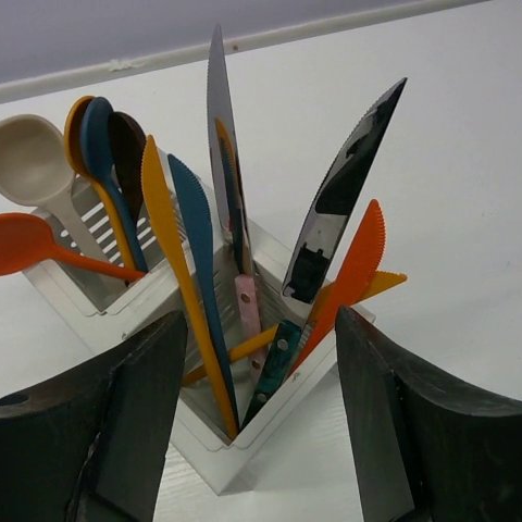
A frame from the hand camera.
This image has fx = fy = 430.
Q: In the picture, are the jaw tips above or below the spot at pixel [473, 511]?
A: above
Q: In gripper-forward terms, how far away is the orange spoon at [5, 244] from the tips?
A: ~6.0cm
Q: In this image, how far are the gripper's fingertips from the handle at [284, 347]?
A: ~6.9cm
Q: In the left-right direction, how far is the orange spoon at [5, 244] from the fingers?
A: 12.6cm left
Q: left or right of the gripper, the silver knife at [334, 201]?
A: right
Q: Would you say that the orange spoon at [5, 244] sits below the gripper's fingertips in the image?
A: no
